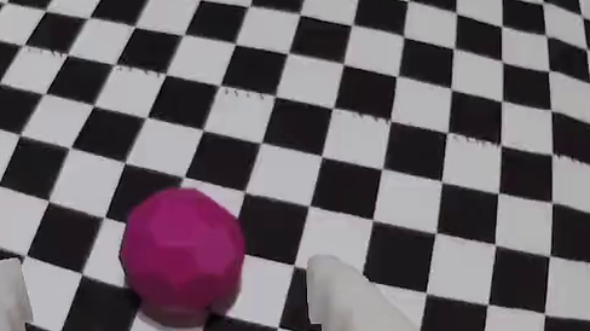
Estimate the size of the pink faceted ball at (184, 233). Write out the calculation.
Physical size ≈ 3.6 cm
Edge pixels: (170, 318), (193, 188)
Size in the image = √((193 − 170)² + (318 − 188)²) = 132 px
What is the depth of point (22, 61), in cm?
23.6
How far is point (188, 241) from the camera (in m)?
0.164
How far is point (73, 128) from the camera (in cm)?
22.0
